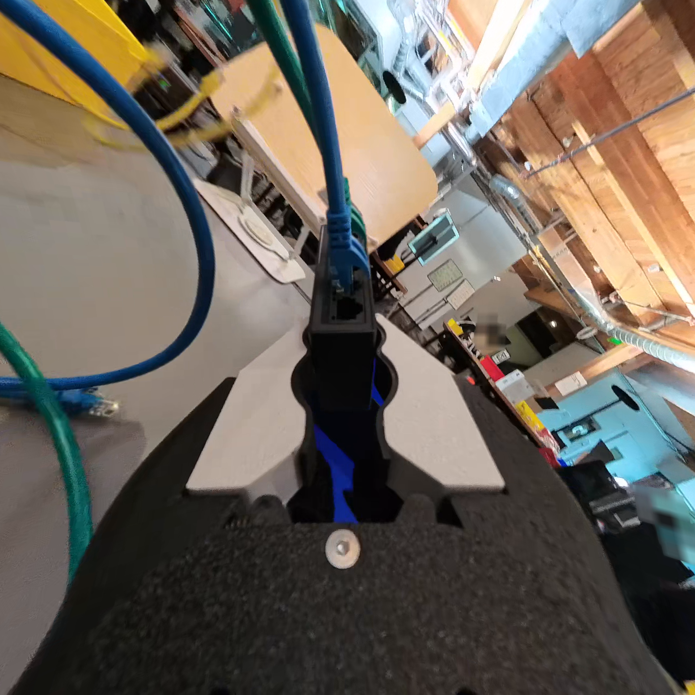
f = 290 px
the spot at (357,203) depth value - 0.47 m
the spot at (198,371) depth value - 0.25 m
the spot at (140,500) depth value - 0.06 m
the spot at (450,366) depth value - 4.98 m
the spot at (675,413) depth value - 4.92 m
